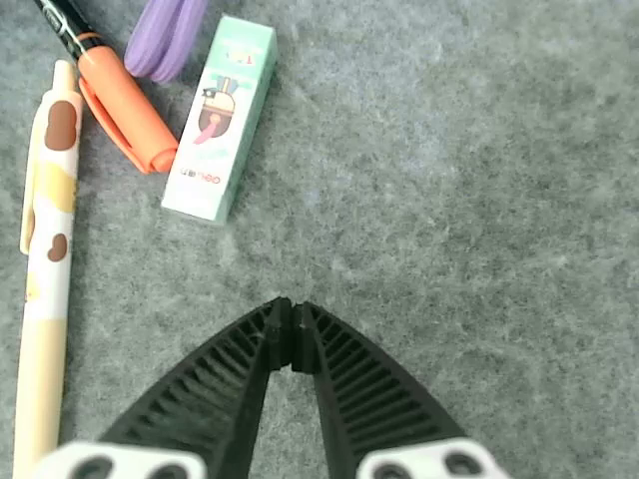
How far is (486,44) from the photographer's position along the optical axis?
0.477 feet

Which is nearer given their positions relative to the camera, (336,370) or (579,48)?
(336,370)

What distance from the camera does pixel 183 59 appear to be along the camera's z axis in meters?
0.131

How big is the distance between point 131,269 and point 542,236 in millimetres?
126

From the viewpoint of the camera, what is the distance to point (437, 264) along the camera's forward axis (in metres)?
0.137

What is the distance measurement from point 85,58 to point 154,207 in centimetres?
4.7

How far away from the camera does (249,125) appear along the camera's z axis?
134mm

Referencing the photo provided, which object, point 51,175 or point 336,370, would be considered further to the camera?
point 51,175

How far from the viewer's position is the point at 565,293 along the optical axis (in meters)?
0.137

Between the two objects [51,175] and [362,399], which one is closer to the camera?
[362,399]

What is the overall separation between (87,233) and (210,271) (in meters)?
0.039

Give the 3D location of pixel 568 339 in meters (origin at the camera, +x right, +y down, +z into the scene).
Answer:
(0.072, 0.030, 0.135)

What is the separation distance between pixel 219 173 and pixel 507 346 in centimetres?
9.9

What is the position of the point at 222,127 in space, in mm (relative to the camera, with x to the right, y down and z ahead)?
(-31, -32, 129)

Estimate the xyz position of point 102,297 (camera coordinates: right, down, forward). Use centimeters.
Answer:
(-6.8, 1.7, 13.5)

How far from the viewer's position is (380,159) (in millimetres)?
141

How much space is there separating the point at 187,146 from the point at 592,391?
138mm

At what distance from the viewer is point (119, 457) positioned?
0.234 ft

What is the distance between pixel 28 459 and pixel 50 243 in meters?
0.061

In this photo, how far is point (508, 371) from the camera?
5.28 inches

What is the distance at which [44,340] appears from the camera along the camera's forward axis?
12.9 centimetres
